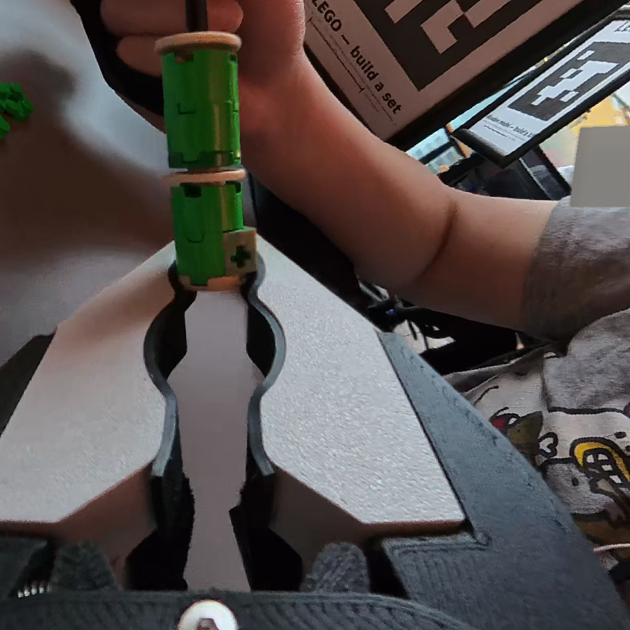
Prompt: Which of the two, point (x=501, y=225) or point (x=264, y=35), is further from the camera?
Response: Point (x=501, y=225)

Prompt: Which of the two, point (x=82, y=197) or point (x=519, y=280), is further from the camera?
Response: Point (x=519, y=280)

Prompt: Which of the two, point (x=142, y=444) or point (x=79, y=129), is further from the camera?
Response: Point (x=79, y=129)

